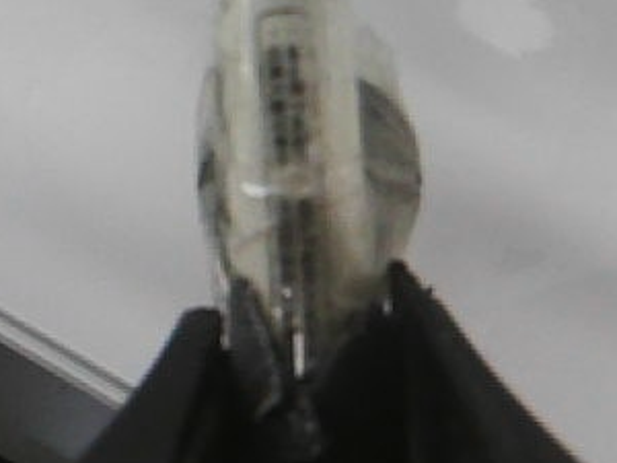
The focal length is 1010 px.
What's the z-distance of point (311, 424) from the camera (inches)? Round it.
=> Approximately 4 in.
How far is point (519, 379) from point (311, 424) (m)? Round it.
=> Estimated: 0.16 m.
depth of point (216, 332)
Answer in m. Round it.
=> 0.11 m from the camera.
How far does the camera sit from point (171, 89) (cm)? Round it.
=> Roughly 23 cm from the viewpoint.
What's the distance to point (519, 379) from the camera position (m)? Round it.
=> It's 0.25 m away.
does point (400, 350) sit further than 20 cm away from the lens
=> No
